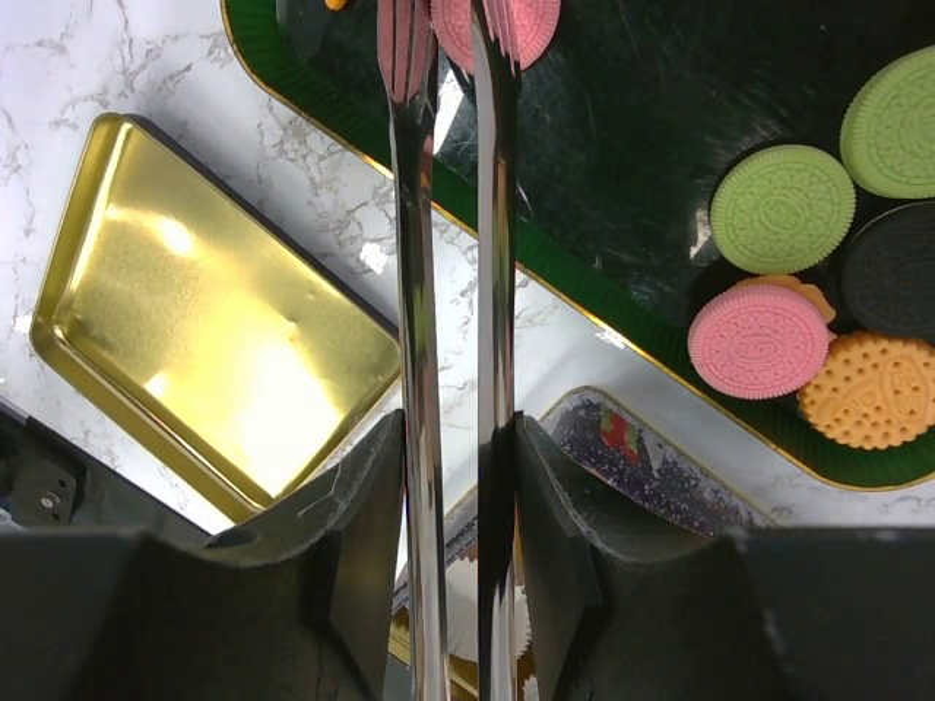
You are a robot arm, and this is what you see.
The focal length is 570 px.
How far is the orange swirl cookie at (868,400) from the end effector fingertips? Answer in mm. 163 millimetres
